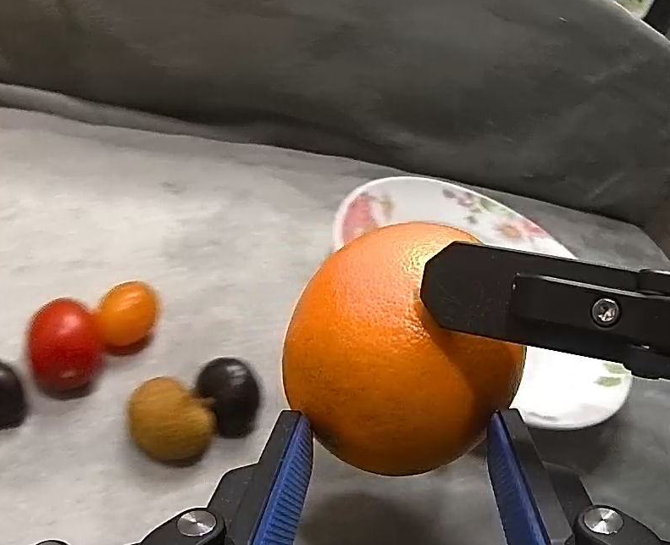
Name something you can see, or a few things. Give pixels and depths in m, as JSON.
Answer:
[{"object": "red tomato", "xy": [62, 342], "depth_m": 0.162}, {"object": "small orange tomato", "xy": [127, 311], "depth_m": 0.189}]

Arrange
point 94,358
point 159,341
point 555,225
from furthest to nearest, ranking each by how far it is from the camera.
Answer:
point 555,225
point 159,341
point 94,358

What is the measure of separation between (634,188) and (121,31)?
473 mm

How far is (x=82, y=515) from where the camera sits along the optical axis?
140 millimetres

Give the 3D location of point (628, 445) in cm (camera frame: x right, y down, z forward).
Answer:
(15.7, 9.4, 23.9)

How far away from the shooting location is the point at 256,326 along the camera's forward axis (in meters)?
0.23

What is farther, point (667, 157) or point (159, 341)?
point (667, 157)

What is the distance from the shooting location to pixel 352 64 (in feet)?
1.03

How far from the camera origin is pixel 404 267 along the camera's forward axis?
122 mm

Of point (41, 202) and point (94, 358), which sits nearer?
point (94, 358)

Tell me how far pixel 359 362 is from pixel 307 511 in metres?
0.09

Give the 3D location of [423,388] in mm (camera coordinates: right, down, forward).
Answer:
(19, 25, 110)

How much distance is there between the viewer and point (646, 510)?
0.20m

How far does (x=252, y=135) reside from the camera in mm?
344

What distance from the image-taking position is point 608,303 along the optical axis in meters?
0.08

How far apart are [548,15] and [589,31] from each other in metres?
0.04

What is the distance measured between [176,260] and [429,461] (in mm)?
164

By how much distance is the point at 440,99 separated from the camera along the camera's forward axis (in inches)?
13.82
